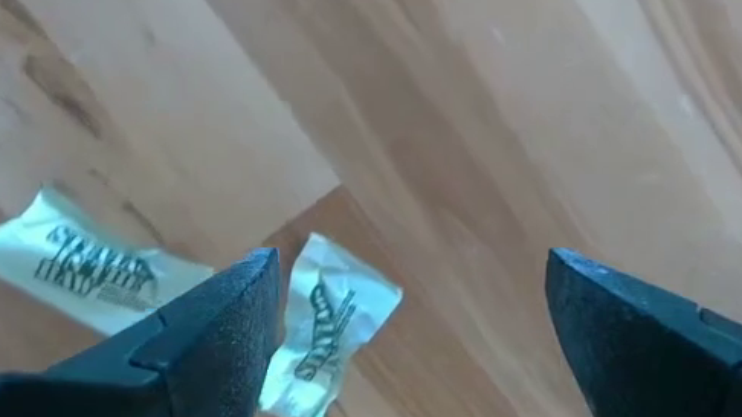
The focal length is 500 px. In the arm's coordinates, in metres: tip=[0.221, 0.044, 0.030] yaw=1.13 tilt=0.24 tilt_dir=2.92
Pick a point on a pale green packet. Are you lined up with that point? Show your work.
Pale green packet: at (106, 280)
Spot straight below the gripper: (416, 225)
Gap right in the picture ~ -0.092 m
Gap up in the picture ~ -0.016 m
Picture right, in the arm's axes = (cos(yaw), sin(yaw)) = (cos(1.13), sin(1.13)) = (0.427, 0.904)
Picture up, in the arm's axes = (-sin(yaw), cos(yaw)) = (-0.904, 0.427)
Move = gap right * picture right + gap up * picture up = -0.092 * (0.427, 0.904) + (-0.016) * (-0.904, 0.427) = (-0.025, -0.090) m
Target = tip + move = (0.221, 0.044) + (-0.025, -0.090) = (0.196, -0.046) m
Distance to move = sqrt((-0.025)**2 + (-0.090)**2) = 0.093 m
Lined up (within 0.02 m)? 0.093 >= 0.02, so no
